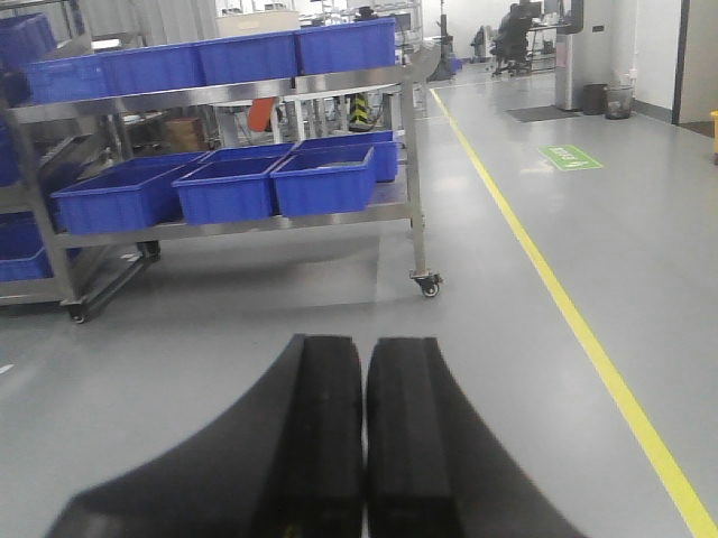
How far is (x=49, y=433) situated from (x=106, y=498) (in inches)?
76.01

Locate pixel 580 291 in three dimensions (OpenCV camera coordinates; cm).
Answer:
(86.9, 17.6, 205.4)

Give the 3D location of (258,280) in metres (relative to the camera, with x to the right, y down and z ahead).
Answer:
(-0.393, 0.169, 2.566)

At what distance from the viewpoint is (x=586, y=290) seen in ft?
6.751

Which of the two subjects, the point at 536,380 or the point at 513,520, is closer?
the point at 513,520

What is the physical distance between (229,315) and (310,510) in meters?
2.255

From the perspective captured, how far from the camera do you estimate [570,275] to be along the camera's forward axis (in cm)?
219.1

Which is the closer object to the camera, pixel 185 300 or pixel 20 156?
pixel 20 156

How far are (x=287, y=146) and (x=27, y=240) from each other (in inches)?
50.68

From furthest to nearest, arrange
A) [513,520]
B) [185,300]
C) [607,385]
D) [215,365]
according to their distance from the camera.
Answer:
[185,300] → [215,365] → [607,385] → [513,520]

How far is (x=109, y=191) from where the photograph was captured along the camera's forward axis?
6.631 feet

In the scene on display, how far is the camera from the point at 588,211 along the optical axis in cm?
279.4

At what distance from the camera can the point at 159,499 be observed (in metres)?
0.062

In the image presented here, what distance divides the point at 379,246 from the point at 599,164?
1.699m

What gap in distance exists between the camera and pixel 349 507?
0.076 m

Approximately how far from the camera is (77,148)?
2.453m

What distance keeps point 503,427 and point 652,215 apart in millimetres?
1695

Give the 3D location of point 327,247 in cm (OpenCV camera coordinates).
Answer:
(-8.6, 1.6, 284.6)

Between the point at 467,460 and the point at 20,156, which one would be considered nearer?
the point at 467,460

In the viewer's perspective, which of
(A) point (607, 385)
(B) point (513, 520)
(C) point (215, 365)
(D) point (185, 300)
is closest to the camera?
(B) point (513, 520)

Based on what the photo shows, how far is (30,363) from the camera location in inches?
83.80

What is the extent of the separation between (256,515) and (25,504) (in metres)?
1.703

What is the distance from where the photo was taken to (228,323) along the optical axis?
221.5cm
